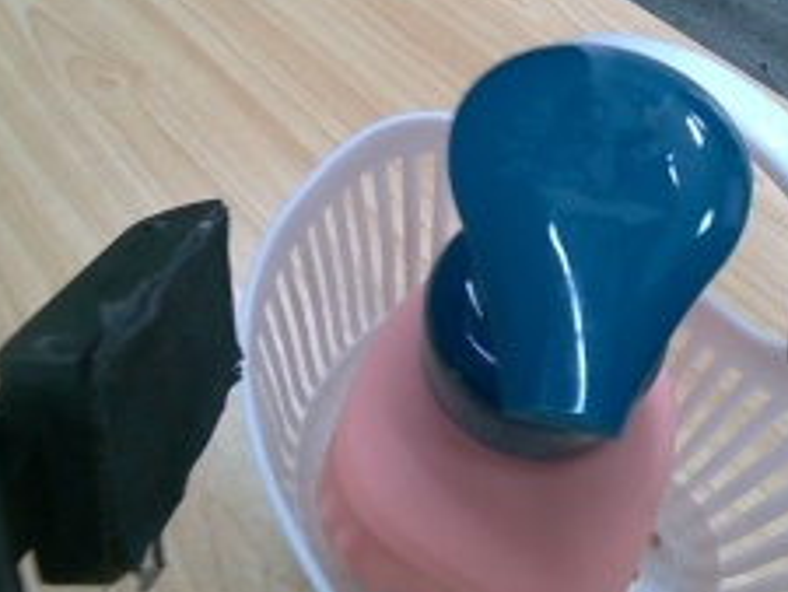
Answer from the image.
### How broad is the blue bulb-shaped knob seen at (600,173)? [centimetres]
2.6 centimeters.

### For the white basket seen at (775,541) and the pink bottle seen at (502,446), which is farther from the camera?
The white basket.

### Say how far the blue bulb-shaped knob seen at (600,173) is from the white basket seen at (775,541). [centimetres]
13.7 centimeters.

